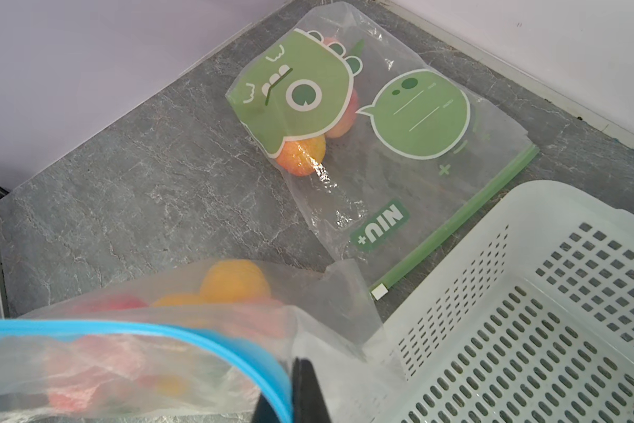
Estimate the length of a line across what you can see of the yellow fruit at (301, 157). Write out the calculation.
Real size ≈ 6.0 cm
Edges: (277, 162), (324, 153)
Size in the image = √((324 − 277)² + (162 − 153)²) = 48 px
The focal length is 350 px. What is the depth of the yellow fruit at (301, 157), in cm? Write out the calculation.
Depth = focal length × real size / size in the image = 350 × 6.0 / 48 = 43.8 cm
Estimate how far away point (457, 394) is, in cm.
31.5
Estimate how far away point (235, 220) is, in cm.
46.0
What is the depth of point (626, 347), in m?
0.30
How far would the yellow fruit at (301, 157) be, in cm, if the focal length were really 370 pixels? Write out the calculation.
Depth = focal length × real size / size in the image = 370 × 6.0 / 48 = 46.2 cm
